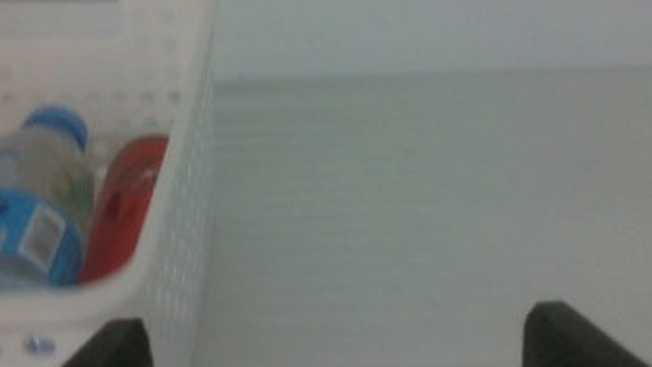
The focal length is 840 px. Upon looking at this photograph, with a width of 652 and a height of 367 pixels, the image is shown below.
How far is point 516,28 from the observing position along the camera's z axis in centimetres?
64.6

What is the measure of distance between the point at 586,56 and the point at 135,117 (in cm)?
36.7

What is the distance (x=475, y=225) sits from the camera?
0.498 m

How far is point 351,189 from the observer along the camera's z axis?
0.537 metres

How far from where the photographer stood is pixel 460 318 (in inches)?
16.95

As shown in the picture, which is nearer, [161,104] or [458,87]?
[161,104]

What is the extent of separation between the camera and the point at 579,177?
53.7 centimetres

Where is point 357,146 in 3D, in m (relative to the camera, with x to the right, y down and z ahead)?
(0.022, -0.026, 0.580)

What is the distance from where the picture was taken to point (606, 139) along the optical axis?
57.8 cm

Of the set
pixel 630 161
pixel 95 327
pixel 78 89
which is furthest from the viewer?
pixel 630 161

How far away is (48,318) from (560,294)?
300 mm

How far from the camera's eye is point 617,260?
465 millimetres

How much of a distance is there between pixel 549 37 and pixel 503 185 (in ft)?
0.572

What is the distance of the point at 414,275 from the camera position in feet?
1.514

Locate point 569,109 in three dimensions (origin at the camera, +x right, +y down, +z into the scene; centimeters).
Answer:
(17.9, -5.4, 61.5)

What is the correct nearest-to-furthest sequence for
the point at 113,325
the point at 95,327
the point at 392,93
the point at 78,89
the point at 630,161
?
1. the point at 113,325
2. the point at 95,327
3. the point at 78,89
4. the point at 630,161
5. the point at 392,93

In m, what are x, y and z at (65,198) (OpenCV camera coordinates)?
(-0.117, 0.007, 0.377)

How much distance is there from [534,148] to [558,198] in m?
0.059

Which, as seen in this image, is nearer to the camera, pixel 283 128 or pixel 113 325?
pixel 113 325

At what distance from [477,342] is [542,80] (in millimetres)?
306

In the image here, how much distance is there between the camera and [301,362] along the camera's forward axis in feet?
1.337

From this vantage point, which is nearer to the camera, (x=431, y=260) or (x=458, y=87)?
(x=431, y=260)

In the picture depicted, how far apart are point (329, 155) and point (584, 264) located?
188 mm
